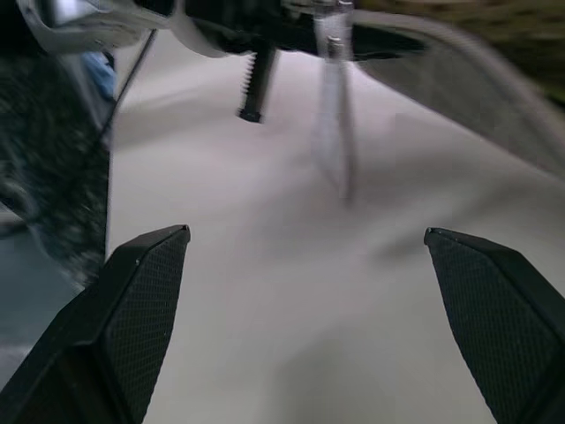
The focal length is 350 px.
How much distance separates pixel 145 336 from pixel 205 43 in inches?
6.40

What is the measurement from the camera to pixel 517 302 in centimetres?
6.4

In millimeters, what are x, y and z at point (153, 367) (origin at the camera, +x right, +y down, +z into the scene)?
(-27, 34, 76)

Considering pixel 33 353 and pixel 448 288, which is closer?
pixel 33 353

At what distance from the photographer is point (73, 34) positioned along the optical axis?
0.782 feet

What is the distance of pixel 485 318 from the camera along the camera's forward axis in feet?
0.241

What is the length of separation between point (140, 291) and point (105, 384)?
1.7cm

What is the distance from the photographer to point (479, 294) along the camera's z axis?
7.6cm

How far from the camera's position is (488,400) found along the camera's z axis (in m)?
0.073

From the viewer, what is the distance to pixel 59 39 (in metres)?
0.242

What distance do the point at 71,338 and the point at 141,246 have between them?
0.085ft

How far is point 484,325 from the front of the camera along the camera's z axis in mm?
74

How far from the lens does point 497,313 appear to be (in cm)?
7.0

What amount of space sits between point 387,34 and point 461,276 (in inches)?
3.92

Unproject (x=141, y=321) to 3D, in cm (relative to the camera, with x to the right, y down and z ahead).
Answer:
(-2.7, 2.1, 6.8)

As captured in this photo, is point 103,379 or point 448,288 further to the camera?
point 448,288

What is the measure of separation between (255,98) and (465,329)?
0.477 ft

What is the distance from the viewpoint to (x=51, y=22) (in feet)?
0.757

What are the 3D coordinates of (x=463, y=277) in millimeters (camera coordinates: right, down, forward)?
(45, 16, 83)
